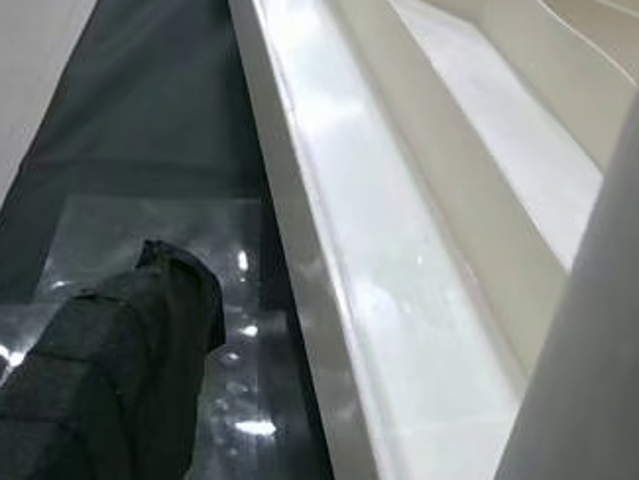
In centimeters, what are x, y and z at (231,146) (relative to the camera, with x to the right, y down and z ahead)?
(-2.9, -3.2, 27.6)

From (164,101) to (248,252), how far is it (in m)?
0.091

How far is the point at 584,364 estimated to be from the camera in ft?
0.202

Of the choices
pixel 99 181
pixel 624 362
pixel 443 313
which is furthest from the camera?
pixel 99 181

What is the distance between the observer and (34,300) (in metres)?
0.206

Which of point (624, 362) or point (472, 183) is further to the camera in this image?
point (472, 183)

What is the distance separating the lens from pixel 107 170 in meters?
0.257

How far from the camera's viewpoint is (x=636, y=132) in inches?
2.34

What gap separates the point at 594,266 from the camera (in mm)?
62

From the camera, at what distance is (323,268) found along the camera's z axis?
15.2 cm

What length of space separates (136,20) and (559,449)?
1.079 feet

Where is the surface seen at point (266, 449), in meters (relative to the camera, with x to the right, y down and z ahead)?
(-0.011, 0.044, 0.174)

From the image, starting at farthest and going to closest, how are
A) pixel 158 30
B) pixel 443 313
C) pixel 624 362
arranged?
1. pixel 158 30
2. pixel 443 313
3. pixel 624 362

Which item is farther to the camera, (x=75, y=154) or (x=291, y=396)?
(x=75, y=154)

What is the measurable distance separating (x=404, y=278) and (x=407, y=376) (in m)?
0.028

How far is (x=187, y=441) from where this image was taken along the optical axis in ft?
0.314

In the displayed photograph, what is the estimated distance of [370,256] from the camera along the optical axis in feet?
0.617

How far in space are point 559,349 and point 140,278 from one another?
0.159ft

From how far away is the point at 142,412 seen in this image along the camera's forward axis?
8.2cm

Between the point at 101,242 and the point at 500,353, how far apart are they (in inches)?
4.61

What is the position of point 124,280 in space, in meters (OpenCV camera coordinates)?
(-0.021, 0.004, 0.093)
